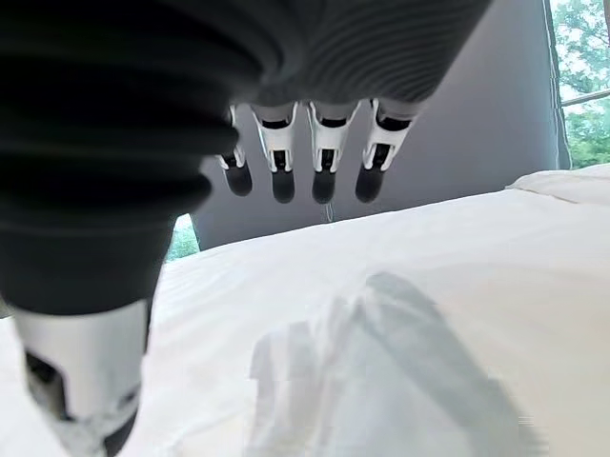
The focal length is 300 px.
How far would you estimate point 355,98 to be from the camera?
3.28 inches

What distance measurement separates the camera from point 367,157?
0.496 feet

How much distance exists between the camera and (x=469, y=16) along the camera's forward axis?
0.207 feet

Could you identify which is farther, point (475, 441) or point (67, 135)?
point (475, 441)

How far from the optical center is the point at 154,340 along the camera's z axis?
12.48 inches

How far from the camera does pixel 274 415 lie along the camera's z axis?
181 mm

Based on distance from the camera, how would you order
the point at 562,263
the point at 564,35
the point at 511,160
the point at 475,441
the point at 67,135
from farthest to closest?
1. the point at 564,35
2. the point at 511,160
3. the point at 562,263
4. the point at 475,441
5. the point at 67,135

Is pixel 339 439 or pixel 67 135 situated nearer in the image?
pixel 67 135

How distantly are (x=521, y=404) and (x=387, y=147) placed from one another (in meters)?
0.139

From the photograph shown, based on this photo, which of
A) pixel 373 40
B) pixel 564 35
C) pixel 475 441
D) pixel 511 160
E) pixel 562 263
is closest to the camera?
pixel 373 40

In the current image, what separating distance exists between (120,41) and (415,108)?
8.5 cm

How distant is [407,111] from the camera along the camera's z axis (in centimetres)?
10.0

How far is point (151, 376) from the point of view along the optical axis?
0.253 meters

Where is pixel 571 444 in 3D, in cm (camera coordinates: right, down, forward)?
(11.5, 8.2, 12.0)

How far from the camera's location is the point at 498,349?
0.590ft

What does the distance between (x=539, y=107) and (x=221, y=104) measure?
857mm

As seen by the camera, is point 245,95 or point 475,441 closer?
point 245,95

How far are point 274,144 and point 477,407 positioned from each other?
0.538 feet

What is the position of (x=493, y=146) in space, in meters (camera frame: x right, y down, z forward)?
(0.463, -0.222, 0.690)

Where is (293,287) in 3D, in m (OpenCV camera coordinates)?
(0.003, 0.052, 0.352)

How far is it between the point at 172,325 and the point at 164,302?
0.293 ft

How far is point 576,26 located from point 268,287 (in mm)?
1230

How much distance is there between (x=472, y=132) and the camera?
69.5cm
